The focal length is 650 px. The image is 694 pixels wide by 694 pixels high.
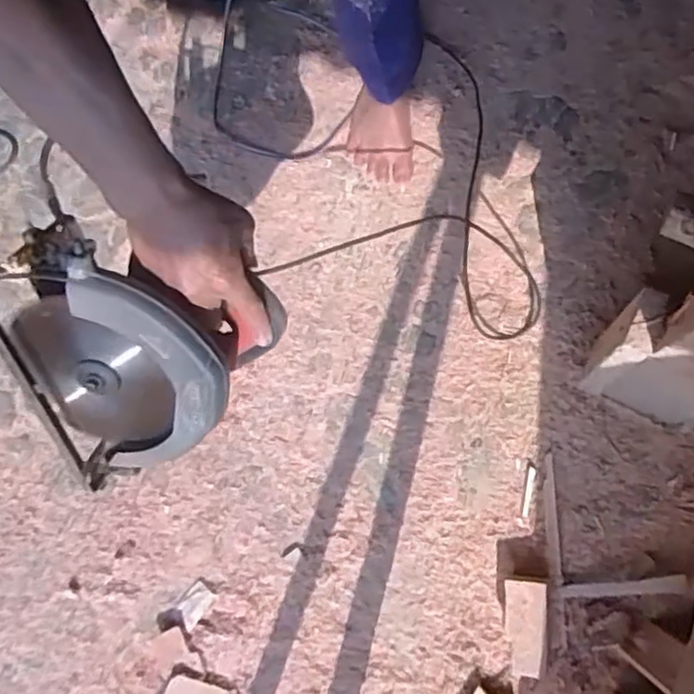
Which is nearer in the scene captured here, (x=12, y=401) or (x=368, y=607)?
(x=368, y=607)

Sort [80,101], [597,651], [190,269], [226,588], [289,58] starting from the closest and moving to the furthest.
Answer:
[80,101] → [190,269] → [597,651] → [226,588] → [289,58]

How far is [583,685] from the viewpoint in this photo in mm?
893

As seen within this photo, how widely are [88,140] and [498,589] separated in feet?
2.516

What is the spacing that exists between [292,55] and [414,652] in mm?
946

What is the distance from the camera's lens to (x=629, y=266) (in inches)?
37.62

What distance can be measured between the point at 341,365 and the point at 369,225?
22.8cm

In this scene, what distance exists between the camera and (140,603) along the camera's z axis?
101.9 cm

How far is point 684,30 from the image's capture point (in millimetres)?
991

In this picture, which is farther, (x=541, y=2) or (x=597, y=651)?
(x=541, y=2)

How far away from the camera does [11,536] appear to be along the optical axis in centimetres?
105.9

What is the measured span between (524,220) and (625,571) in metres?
0.526

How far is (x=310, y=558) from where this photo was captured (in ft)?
3.239

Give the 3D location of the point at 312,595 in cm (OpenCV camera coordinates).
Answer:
(-3.8, 33.1, 97.9)

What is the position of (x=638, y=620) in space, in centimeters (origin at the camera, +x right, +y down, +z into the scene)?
(39.0, 35.6, 88.2)

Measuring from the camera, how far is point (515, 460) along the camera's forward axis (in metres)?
0.957

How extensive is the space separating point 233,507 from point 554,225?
2.101ft

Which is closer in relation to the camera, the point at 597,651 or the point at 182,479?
the point at 597,651

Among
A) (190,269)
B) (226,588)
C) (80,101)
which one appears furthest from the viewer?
(226,588)

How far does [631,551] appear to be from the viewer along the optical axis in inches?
35.44

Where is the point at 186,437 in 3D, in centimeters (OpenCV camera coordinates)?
(-13.7, 7.4, 63.2)

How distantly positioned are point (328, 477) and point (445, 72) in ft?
2.245

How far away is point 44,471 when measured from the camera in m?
1.069
